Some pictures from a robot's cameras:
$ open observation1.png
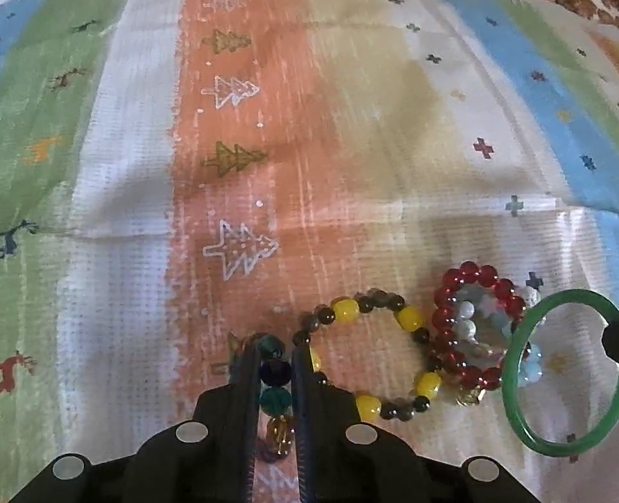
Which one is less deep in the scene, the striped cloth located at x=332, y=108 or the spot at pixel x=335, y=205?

The spot at pixel x=335, y=205

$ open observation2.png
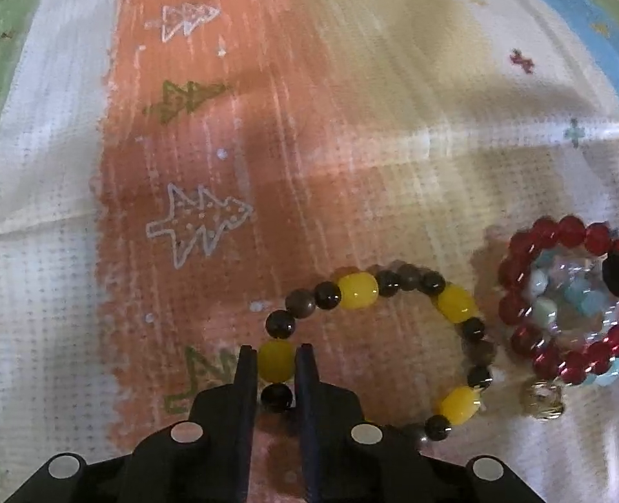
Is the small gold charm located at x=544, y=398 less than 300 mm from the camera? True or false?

True

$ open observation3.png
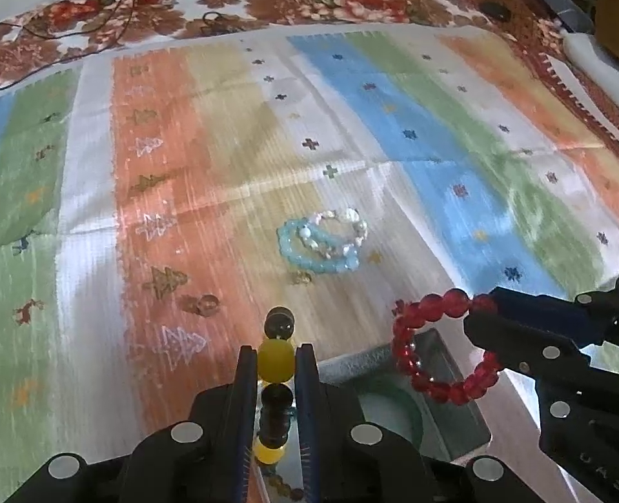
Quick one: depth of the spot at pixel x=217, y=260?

355 mm

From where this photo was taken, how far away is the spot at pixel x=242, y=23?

687 mm

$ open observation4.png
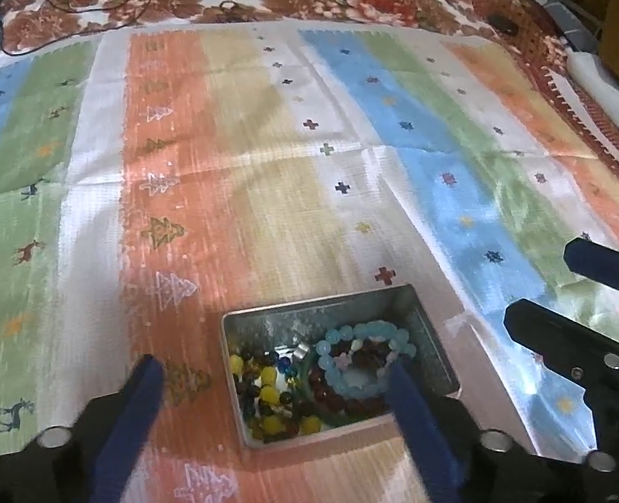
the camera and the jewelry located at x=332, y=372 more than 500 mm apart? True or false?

False

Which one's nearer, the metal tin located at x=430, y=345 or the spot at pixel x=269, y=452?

The spot at pixel x=269, y=452

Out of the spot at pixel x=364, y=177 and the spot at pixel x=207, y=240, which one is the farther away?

The spot at pixel x=364, y=177

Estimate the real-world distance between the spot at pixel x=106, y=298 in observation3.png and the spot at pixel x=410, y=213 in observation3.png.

309 mm

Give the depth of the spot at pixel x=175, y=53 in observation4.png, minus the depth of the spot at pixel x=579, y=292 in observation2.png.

436 mm

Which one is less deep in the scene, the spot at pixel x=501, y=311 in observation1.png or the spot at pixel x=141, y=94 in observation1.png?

The spot at pixel x=501, y=311 in observation1.png

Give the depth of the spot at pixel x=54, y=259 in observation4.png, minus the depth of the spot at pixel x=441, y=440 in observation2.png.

186 mm

